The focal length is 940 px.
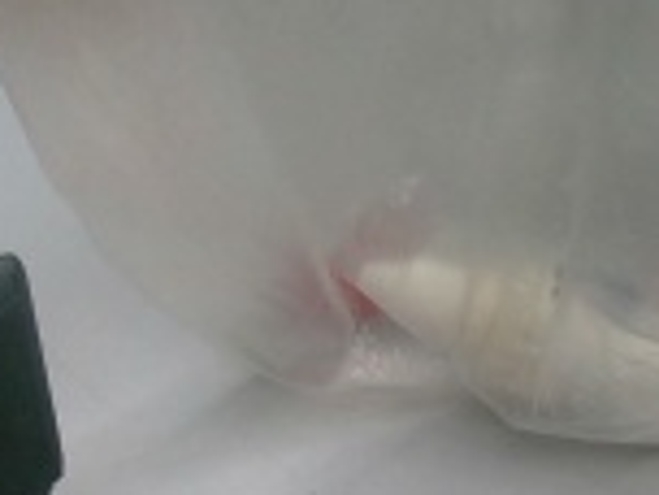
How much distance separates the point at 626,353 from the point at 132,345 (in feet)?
0.423

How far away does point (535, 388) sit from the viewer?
0.648 ft

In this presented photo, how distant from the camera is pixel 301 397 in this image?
23.3 centimetres

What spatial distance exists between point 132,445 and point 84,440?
0.038 ft

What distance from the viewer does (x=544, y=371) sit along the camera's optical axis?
19.4cm

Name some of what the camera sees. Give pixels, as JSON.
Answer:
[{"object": "bag", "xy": [531, 89]}]

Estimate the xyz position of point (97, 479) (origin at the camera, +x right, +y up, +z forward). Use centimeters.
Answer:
(-5.1, -5.3, 21.8)

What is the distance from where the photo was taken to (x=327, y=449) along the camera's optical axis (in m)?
0.219

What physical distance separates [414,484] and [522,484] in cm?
2.5

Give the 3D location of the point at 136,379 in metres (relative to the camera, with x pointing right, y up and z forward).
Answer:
(-0.047, -0.033, 0.242)

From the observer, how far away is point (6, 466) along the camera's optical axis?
0.077 metres

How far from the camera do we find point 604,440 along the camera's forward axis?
8.07 inches

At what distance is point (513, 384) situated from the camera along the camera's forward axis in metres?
0.200

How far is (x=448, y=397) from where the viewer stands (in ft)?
0.748
